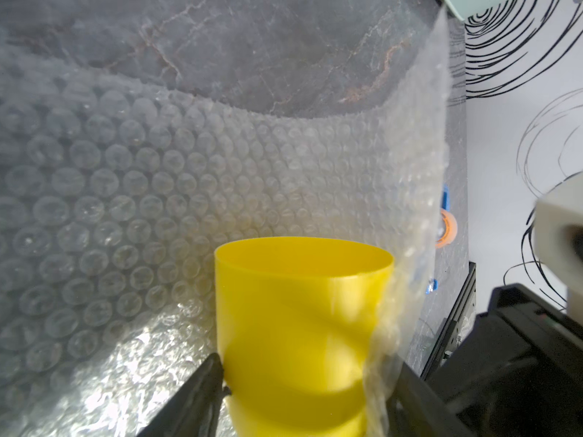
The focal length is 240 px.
How far from the camera would you say point 500,54 is? (Unit: centimetres) No need to be exact.
46 cm
Let me know the depth of point 206,132. (Unit: centimetres) No need to be exact.
12 cm
Compute the depth of point 32,304 in camera coordinates. (Unit: centimetres) No need to be exact.
9 cm
